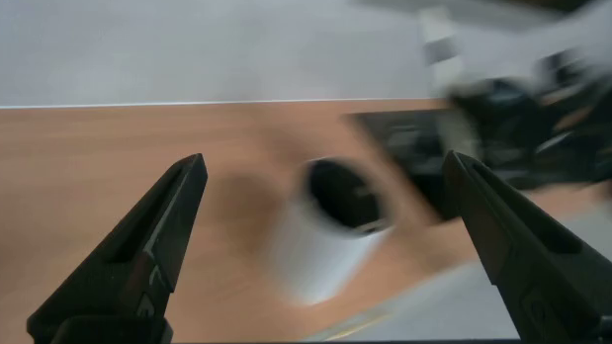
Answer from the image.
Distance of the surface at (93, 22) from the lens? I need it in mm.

547 mm

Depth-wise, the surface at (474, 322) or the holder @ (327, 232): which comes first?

the holder @ (327, 232)

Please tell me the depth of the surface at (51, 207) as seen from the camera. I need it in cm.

48.7 cm

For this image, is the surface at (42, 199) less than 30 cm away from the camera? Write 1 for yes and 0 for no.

0

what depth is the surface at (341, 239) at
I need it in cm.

39.6 cm

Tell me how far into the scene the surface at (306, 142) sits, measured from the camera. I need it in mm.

813 mm

